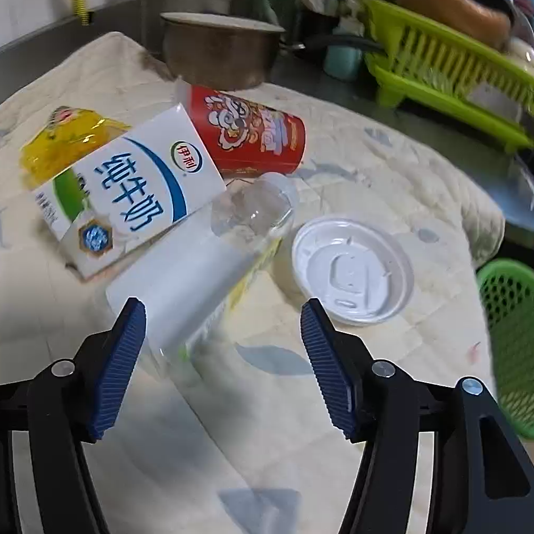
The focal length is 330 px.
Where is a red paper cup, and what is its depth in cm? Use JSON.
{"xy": [247, 130], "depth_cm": 24.7}
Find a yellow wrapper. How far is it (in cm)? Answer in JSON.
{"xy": [63, 141], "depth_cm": 23.3}
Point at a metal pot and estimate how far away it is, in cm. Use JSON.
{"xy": [221, 46], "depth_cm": 38.2}
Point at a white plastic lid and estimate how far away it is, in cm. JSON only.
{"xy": [352, 269], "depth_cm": 23.0}
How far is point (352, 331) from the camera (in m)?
0.20
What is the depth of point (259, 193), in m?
0.24
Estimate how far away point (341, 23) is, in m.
0.49
